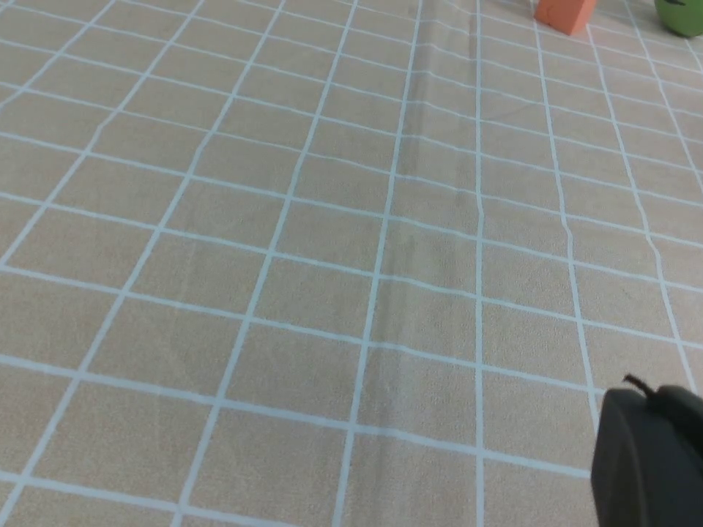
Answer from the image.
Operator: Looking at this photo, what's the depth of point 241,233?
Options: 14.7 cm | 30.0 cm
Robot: 30.0 cm
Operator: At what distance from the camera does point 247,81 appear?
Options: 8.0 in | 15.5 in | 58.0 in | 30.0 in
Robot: 15.5 in
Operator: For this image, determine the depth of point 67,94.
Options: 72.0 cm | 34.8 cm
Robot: 34.8 cm
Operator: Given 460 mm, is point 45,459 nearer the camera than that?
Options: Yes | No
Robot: Yes
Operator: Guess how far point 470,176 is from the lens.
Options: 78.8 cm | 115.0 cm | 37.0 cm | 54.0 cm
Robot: 37.0 cm
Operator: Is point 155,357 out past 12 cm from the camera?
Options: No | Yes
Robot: Yes
